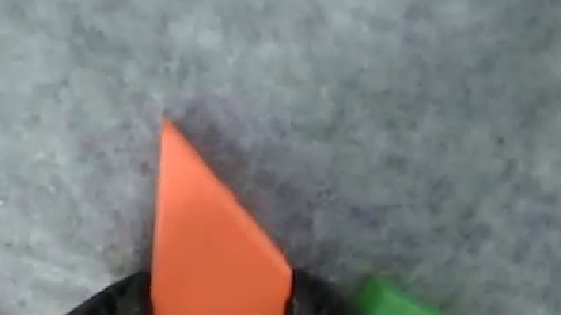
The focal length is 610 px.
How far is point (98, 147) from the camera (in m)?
0.11
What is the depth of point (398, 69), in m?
0.11
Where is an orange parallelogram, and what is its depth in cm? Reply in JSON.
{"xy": [220, 274], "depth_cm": 11.0}
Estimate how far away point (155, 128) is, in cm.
11.0
